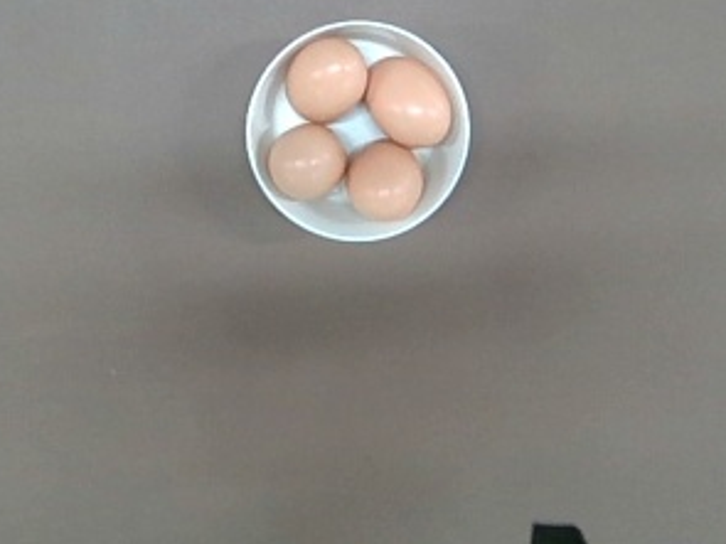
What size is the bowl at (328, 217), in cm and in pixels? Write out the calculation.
True size ~ 12.1 cm
Opposite edges: (247, 130), (468, 130)
Size in the image = 468 - 247 = 221 px
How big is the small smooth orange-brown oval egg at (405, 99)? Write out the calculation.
True size ~ 5.4 cm
Opposite edges: (373, 67), (444, 138)
Size in the image = sqrt((444 - 373)**2 + (138 - 67)**2) = 100 px
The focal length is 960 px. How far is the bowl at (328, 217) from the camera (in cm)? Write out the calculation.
Distance = focal length * true size / size in the image = 960 * 12.1 / 221 = 52.6 cm
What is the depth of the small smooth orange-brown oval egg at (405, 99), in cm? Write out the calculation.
Distance = focal length * true size / size in the image = 960 * 5.4 / 100 = 51.8 cm
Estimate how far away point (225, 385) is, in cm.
59.2
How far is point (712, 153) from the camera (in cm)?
56.1
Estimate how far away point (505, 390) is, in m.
0.594
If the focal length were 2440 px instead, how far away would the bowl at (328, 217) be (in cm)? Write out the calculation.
Distance = focal length * true size / size in the image = 2440 * 12.1 / 221 = 133.6 cm
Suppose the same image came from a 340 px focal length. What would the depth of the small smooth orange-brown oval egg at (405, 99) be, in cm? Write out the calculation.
Distance = focal length * true size / size in the image = 340 * 5.4 / 100 = 18.4 cm
